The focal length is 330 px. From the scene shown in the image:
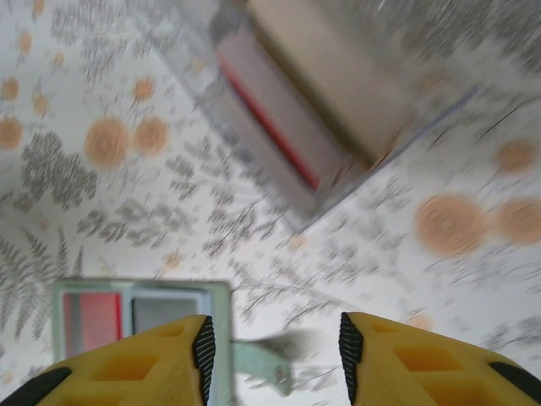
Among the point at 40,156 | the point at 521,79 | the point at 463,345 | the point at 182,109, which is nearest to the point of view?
the point at 463,345

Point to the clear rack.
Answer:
[321,110]

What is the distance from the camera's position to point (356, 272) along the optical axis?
0.218 m

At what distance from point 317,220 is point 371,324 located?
0.475ft

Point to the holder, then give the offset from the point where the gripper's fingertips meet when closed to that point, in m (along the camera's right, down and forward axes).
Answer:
(139, 313), offset (-0.105, 0.051, 0.163)

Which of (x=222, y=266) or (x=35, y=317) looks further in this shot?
(x=35, y=317)

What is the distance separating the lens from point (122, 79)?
0.264m

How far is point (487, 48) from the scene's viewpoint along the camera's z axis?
199mm

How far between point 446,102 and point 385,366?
19.2 centimetres

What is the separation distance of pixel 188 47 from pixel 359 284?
0.696 ft

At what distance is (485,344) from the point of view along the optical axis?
0.198 m

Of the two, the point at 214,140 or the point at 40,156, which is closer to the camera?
the point at 214,140

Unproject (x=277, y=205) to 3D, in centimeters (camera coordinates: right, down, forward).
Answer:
(0.3, 0.2, 23.1)

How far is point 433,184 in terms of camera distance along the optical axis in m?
0.206

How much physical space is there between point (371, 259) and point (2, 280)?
0.320 m

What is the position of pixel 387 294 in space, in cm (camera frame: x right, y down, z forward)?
(7.4, 5.9, 21.3)

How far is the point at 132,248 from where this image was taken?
0.856 feet

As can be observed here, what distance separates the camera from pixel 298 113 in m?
0.147

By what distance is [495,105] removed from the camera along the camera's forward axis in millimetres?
198
